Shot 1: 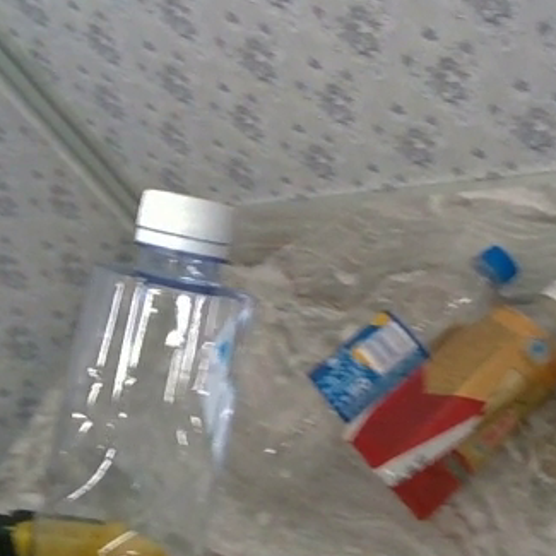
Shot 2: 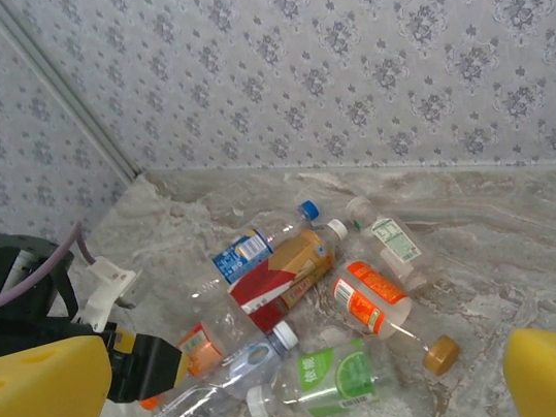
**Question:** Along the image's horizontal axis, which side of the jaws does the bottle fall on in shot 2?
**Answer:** right

